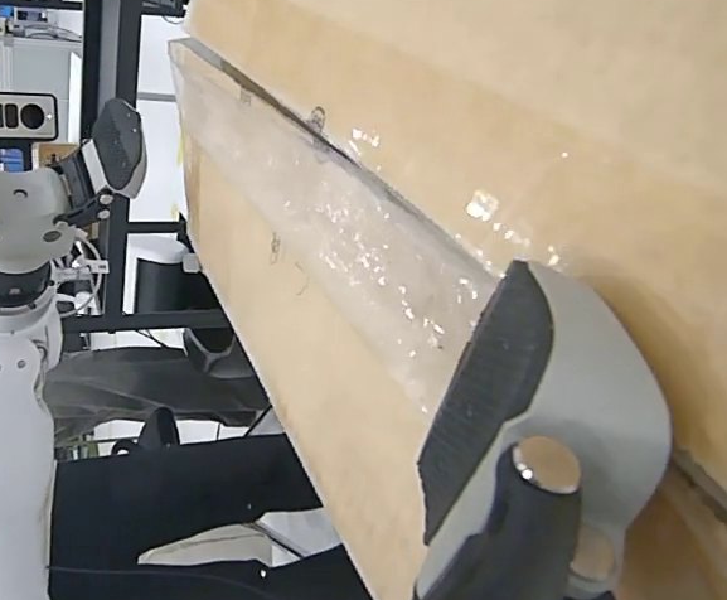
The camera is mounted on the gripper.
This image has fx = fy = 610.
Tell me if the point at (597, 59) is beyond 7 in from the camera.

Nope.

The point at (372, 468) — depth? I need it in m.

Approximately 0.183 m.

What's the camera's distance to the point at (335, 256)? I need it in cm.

Approximately 17.2 cm.

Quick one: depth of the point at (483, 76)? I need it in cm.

Approximately 12.0 cm.

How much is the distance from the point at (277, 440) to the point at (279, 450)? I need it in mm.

Approximately 20 mm.

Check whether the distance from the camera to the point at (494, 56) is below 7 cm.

Nope.

